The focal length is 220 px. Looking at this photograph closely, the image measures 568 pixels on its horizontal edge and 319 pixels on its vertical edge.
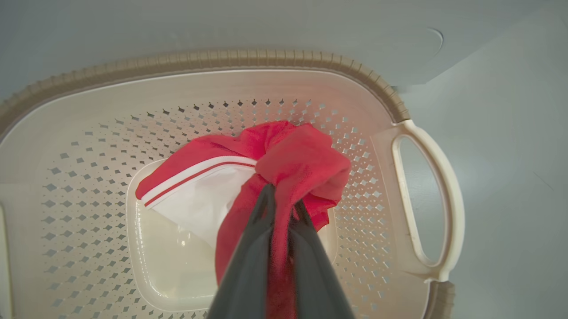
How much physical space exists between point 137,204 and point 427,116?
1.386 ft

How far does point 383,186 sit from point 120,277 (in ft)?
0.828

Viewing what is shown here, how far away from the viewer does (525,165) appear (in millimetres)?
373

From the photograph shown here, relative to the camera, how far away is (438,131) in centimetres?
34.0

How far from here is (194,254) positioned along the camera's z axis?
0.237 meters

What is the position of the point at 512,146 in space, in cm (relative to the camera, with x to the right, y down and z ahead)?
(41.7, -5.2, 37.3)

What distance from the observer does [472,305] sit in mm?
309

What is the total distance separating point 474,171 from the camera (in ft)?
1.131

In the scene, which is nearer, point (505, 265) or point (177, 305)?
point (177, 305)

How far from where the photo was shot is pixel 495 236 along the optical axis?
33.6cm

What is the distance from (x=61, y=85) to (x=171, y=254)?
0.178m

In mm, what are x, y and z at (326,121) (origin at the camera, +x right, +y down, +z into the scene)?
(36, -44, 181)

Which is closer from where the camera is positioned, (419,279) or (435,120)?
(419,279)

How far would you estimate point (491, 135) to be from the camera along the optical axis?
1.197ft

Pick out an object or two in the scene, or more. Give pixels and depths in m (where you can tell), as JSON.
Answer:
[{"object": "clothes", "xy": [301, 163]}, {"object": "cream perforated plastic basket", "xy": [221, 57], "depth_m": 0.138}]

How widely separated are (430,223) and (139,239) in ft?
1.243

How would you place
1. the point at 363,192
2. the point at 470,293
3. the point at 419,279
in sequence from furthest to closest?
the point at 470,293
the point at 363,192
the point at 419,279

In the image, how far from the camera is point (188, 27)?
0.149 metres
